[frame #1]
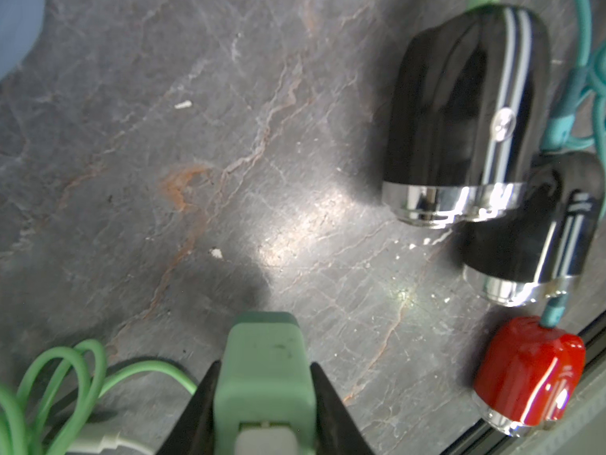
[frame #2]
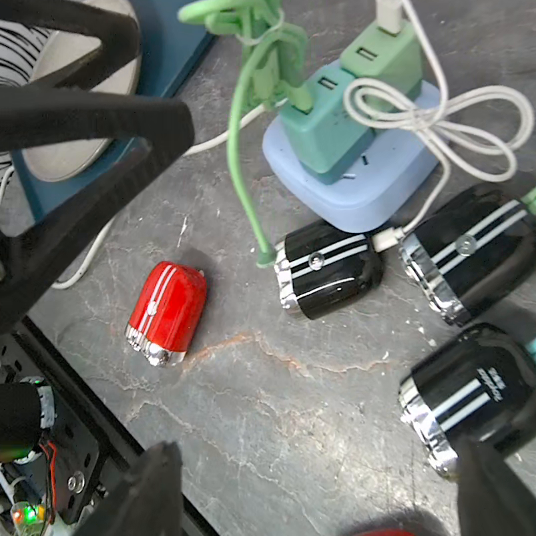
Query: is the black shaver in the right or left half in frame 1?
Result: right
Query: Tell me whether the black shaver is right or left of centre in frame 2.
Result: right
